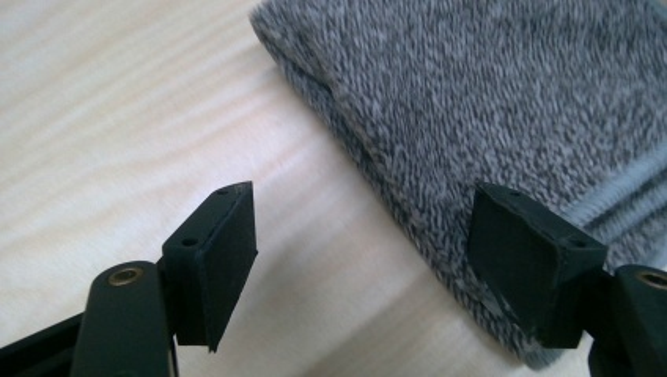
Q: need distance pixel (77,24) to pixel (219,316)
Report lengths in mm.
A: 163 mm
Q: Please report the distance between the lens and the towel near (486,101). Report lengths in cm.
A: 11.4 cm
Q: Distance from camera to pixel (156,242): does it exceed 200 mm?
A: no
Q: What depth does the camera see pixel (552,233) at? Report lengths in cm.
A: 6.9 cm
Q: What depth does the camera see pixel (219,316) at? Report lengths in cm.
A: 7.4 cm
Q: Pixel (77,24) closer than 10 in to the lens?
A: yes
